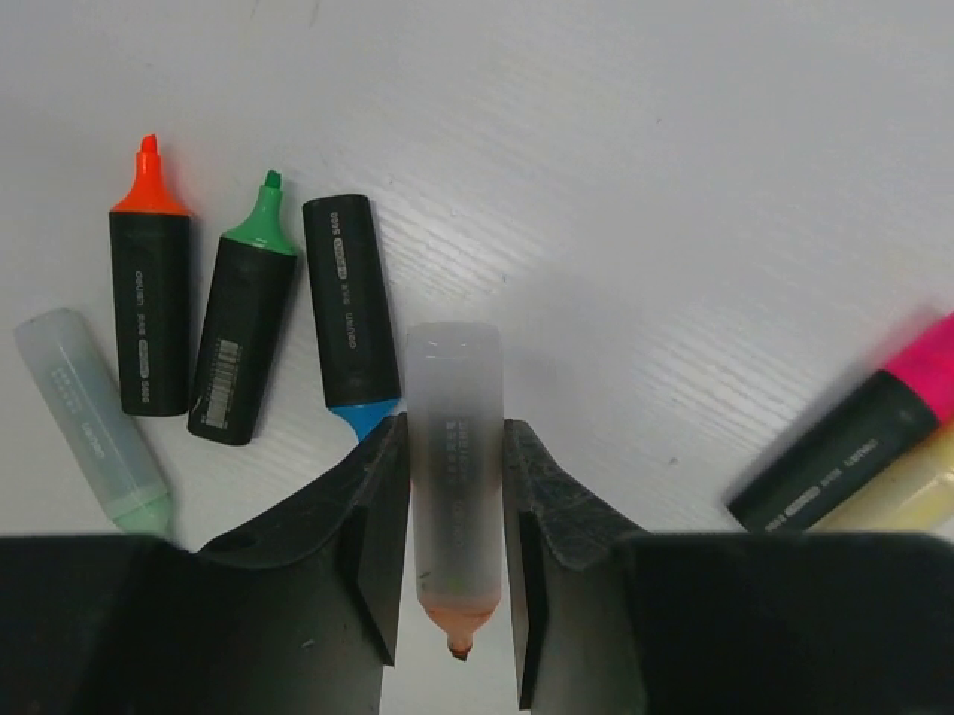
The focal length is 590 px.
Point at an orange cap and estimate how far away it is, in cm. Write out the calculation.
Location: (146, 197)
Opposite edges: (150, 212), (154, 134)
Size in the image = √((154 − 150)² + (212 − 134)²) = 78 px
Actual size ≈ 2.8 cm
Depth = focal length × actual size / size in the image = 590 × 2.8 / 78 = 21.2 cm
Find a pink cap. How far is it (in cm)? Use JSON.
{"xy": [921, 365], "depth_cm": 19.5}
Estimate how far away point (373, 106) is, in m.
0.209
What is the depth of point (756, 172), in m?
0.205
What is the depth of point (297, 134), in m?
0.211
